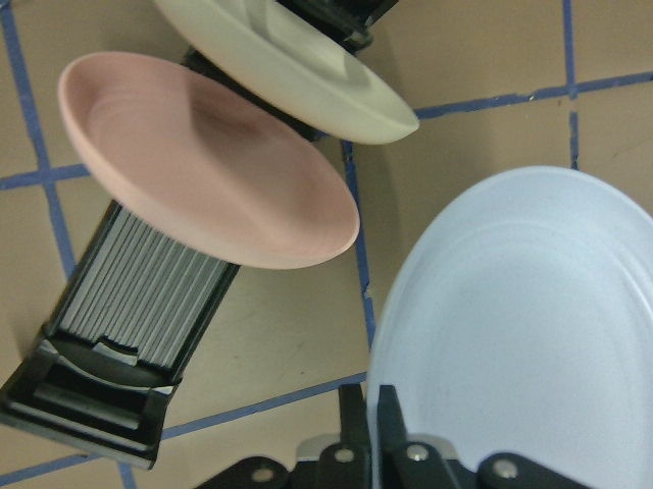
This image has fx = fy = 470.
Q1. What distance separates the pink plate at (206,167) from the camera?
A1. 12.9 inches

